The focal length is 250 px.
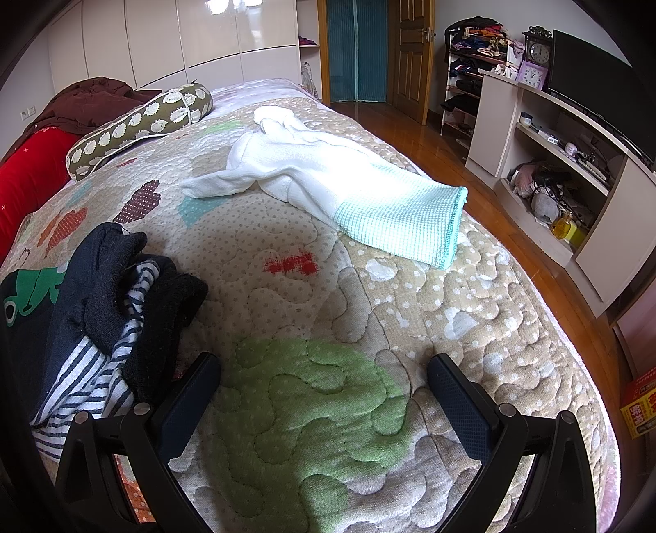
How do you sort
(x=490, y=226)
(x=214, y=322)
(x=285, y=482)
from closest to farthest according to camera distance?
1. (x=285, y=482)
2. (x=214, y=322)
3. (x=490, y=226)

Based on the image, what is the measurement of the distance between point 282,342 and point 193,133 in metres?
0.426

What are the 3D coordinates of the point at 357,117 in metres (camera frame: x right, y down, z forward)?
(0.326, -1.558, 2.003)

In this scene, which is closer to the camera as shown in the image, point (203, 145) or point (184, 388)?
point (184, 388)

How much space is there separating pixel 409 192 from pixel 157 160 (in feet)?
1.136

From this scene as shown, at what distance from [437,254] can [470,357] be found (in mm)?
52

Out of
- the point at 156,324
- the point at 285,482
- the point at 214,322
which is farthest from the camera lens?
the point at 214,322

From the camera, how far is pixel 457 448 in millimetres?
74

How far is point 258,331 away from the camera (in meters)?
0.109

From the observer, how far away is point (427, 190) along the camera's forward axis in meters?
0.136

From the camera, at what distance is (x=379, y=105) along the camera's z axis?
7.667 feet

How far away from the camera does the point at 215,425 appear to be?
8.3 centimetres

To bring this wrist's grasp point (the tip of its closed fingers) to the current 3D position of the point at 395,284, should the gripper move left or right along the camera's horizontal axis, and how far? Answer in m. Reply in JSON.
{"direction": "right", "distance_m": 0.035}

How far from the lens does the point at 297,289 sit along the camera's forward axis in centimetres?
12.1

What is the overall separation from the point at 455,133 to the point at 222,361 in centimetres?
219.5

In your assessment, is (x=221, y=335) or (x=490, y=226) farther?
(x=490, y=226)

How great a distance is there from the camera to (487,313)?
0.110 metres

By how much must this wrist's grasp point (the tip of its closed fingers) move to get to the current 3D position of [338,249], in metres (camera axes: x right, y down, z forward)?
(0.007, -0.054, 0.005)

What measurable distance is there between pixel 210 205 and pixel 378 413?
17.0cm

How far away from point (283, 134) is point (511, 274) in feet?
0.542

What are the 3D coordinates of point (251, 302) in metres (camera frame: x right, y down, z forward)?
(-0.035, 0.010, 0.117)

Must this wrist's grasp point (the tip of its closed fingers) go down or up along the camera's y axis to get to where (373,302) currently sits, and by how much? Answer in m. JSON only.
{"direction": "up", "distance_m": 0.027}

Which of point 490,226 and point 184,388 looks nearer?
point 184,388

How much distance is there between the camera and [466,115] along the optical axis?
4.455ft

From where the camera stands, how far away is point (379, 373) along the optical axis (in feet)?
0.320

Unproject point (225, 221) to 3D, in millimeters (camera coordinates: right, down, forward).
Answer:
(-64, -40, 152)

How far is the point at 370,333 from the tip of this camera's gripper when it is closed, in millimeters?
32
